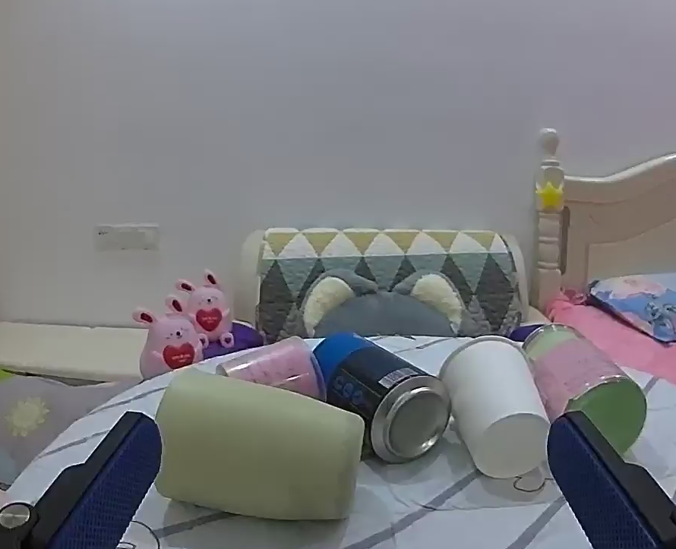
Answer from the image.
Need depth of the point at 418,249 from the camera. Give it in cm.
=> 120.4 centimetres
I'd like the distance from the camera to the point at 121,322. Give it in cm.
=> 145.4 centimetres
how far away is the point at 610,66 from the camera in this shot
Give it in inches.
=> 47.4 inches
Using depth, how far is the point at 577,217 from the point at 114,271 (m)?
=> 1.466 metres
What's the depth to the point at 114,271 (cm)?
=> 142.5 centimetres
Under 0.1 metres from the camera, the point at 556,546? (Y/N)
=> N
